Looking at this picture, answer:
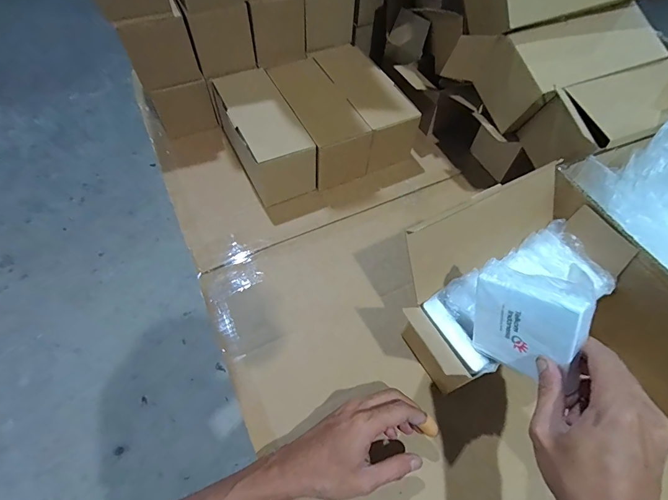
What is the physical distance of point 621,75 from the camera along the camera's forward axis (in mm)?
476

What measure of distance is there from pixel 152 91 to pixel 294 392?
1.757 feet

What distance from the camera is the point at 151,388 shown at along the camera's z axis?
3.683 feet

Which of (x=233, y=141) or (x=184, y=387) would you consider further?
(x=184, y=387)

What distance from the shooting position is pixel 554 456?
0.244 m

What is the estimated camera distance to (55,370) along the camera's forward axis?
1136 millimetres

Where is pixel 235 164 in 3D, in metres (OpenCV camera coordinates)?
(-0.176, -0.154, 0.624)

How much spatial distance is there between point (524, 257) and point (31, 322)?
154.0cm

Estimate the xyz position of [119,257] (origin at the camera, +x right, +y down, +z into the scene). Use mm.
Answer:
(-855, 31, 1389)

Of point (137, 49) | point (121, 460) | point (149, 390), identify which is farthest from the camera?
point (149, 390)

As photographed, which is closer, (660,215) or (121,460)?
(660,215)

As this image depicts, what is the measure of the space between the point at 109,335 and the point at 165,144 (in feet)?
2.931

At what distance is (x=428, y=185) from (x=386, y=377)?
1.121ft

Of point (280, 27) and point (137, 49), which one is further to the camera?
point (280, 27)

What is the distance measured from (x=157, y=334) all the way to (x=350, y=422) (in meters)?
1.093

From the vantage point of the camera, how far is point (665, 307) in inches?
14.29

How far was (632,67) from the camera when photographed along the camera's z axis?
471 millimetres

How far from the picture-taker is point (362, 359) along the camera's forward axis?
44.2 centimetres

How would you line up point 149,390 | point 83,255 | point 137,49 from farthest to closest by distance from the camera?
point 83,255 > point 149,390 > point 137,49

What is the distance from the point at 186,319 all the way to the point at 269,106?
37.13 inches

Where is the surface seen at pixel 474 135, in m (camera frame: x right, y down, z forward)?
(0.256, -0.207, 0.630)

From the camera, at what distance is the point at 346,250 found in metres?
0.530

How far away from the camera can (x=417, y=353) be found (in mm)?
434
